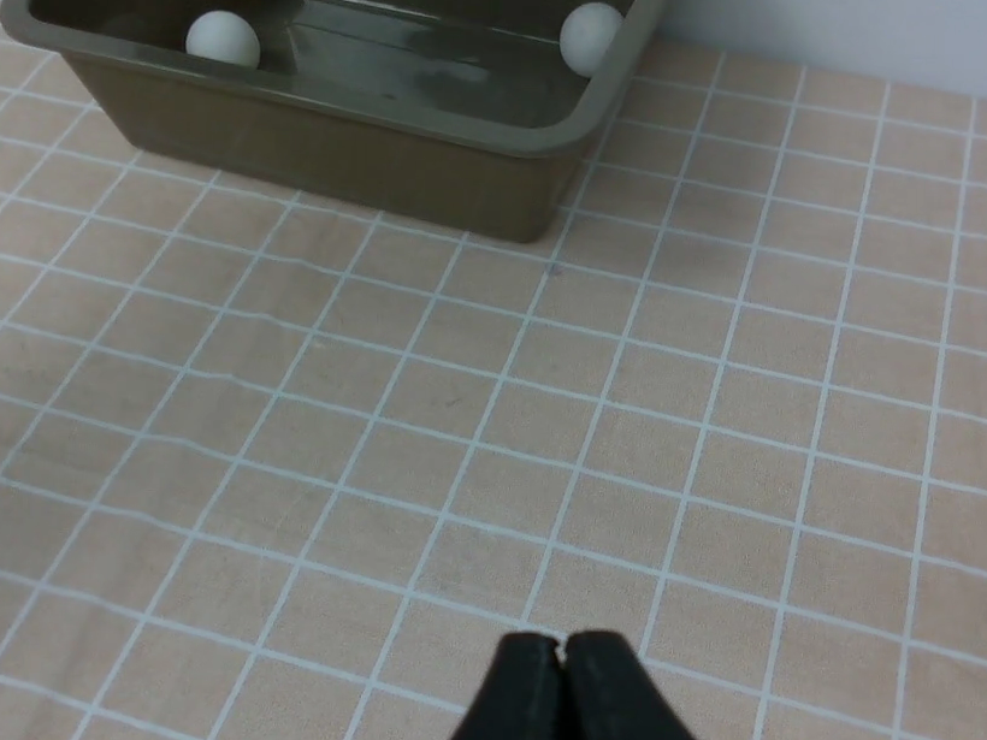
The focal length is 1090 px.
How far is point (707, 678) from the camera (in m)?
0.420
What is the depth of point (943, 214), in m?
0.571
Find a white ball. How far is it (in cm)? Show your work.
Location: (220, 35)
Edge pixels: (190, 28), (259, 43)
Span in pixels = √((259 - 190)² + (43 - 28)²) = 71 px
True span ≈ 3.8 cm
Distance from the camera = focal length × true span / span in pixels = 1090 × 3.8 / 71 = 58.3 cm
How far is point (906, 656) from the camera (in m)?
0.425
